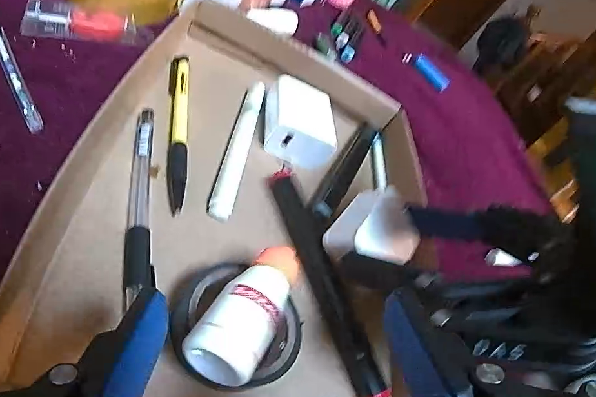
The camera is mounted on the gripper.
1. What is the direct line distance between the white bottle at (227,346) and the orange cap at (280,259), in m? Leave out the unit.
0.053
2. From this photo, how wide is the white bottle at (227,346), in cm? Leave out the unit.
2.5
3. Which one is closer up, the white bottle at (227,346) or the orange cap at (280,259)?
white bottle
